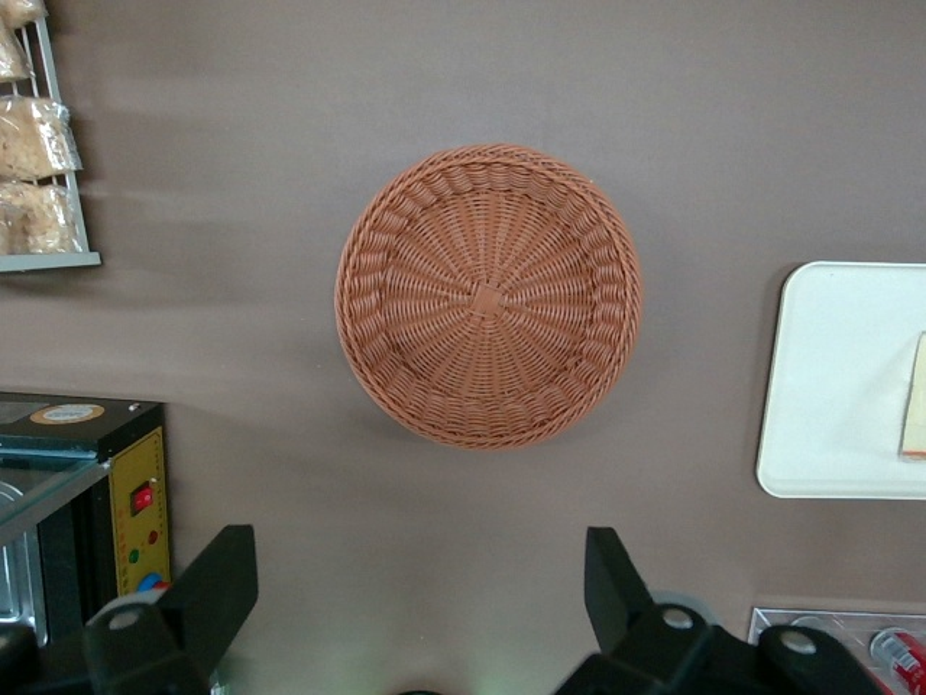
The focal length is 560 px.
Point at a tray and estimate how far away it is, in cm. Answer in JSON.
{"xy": [832, 391], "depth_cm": 61.3}
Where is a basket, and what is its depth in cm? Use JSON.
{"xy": [489, 297], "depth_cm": 57.7}
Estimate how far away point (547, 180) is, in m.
0.519
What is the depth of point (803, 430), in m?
0.623
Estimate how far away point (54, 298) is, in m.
0.589
